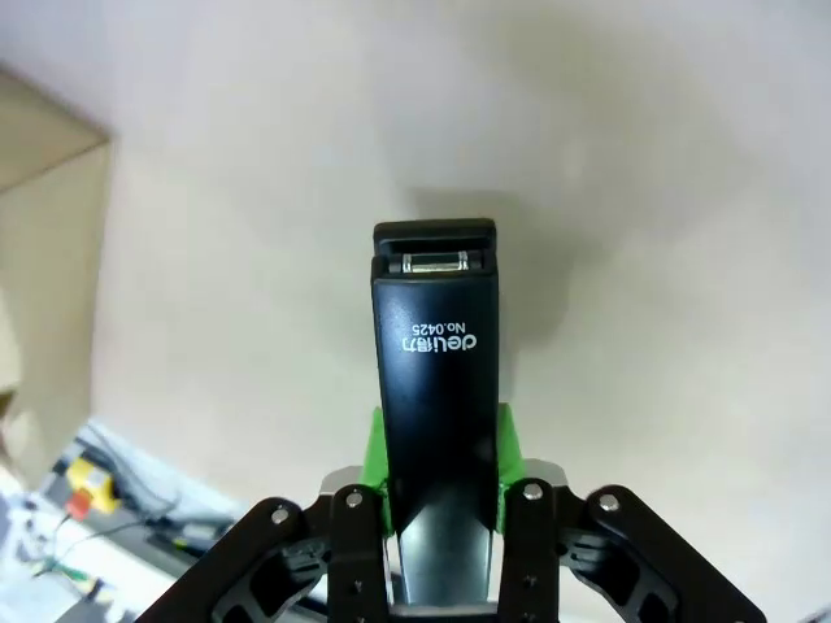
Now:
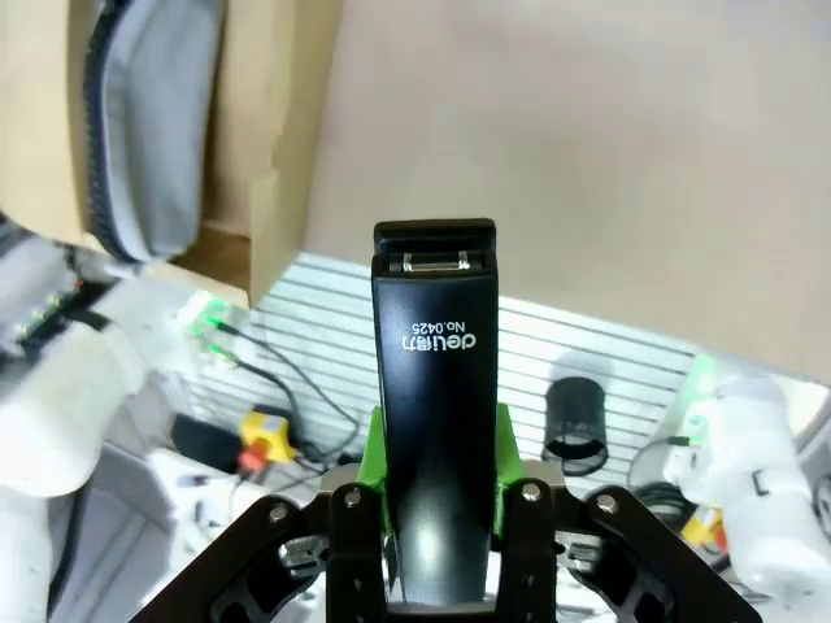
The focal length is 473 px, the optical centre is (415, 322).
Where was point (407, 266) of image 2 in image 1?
moved
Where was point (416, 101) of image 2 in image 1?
[192, 339]
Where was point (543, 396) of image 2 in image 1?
hidden
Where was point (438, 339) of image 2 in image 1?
moved
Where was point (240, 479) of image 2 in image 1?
[67, 515]
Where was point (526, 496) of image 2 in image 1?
on the gripper
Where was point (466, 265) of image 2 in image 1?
moved
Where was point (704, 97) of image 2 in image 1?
[588, 441]
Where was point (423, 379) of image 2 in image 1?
moved
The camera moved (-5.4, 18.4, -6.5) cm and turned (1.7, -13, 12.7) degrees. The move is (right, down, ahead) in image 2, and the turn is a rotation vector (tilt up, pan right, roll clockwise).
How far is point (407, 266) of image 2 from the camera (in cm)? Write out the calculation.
In image 1: it moved, so can't triangulate
Estimated depth: about 10.9 cm
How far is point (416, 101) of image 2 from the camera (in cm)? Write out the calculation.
In image 1: (192, 339)
Lens distortion: too large to triangulate
Estimated depth: about 30.0 cm
